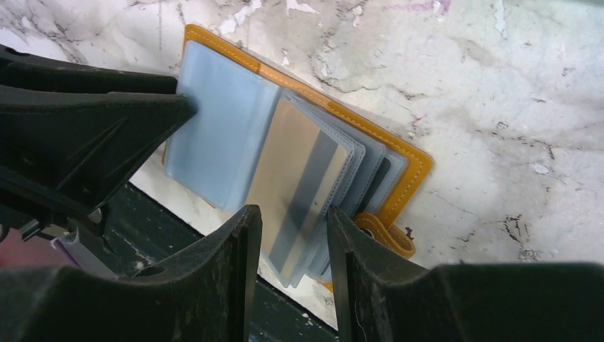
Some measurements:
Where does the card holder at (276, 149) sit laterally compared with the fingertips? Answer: left 9 millimeters
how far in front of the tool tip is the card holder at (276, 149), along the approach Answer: 33 millimeters
